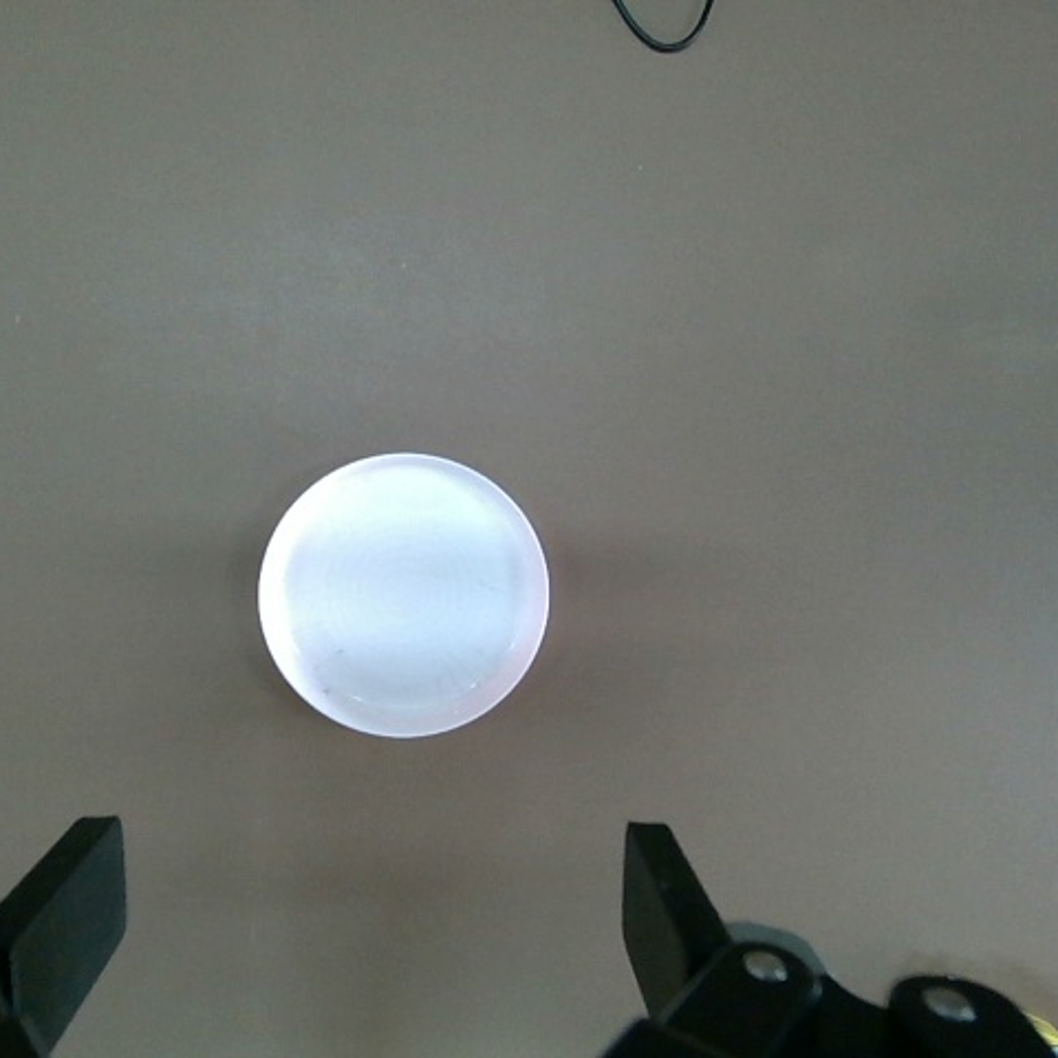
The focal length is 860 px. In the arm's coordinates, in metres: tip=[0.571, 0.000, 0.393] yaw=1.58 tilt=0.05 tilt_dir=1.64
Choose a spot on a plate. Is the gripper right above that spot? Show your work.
Plate: at (402, 583)
Spot straight below the gripper: (387, 555)
Offset right in the picture ≈ 0.009 m
Offset up in the picture ≈ -0.018 m
Picture right, in the arm's axes = (cos(yaw), sin(yaw)) = (cos(1.58), sin(1.58)) = (-0.009, 1.000)
Picture up, in the arm's axes = (-sin(yaw), cos(yaw)) = (-1.000, -0.009)
Move = offset right × picture right + offset up × picture up = 0.009 × (-0.009, 1.000) + (-0.018) × (-1.000, -0.009) = (0.018, 0.009) m
New position = tip + move = (0.571, 0.000) + (0.018, 0.009) = (0.589, 0.009) m
Distance to move = √(0.018² + 0.009²) = 0.02012 m
Lined up (within 0.02 m)? 0.02012 ≥ 0.02, so no
